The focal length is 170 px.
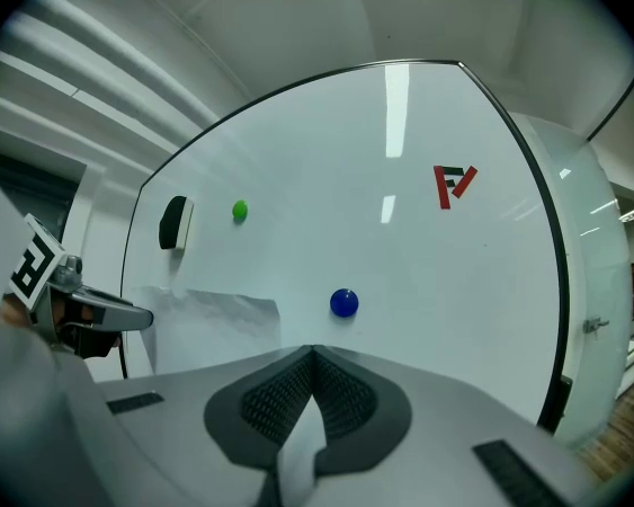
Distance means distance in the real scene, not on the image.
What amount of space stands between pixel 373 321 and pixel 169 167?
72.5 cm

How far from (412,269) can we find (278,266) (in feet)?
0.508

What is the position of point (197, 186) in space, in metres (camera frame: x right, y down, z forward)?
(-0.269, -0.154, 0.325)

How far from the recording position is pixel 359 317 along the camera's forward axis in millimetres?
169

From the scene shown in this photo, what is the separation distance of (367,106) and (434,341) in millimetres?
335

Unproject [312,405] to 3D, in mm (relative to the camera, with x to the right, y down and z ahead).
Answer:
(-4, 177, 159)

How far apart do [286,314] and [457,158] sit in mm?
289

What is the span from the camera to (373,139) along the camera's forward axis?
0.205 meters

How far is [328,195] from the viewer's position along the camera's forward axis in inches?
8.24

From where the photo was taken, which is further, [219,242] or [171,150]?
[171,150]

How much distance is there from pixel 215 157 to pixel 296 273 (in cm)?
34.3

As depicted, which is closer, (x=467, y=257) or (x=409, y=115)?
(x=467, y=257)

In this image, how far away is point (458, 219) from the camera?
15.4 cm

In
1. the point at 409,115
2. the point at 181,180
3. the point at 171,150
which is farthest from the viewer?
the point at 171,150

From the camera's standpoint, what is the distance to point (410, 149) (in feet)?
0.609

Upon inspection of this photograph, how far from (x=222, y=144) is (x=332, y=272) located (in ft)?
1.276

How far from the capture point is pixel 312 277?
0.637 ft

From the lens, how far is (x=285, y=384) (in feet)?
0.236

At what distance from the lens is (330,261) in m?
0.191

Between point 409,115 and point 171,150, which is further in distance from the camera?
point 171,150

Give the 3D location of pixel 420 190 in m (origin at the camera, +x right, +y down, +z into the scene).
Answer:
(0.119, -0.072, 0.173)

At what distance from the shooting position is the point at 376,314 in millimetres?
164

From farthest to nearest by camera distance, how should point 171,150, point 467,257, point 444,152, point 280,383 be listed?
point 171,150 → point 444,152 → point 467,257 → point 280,383
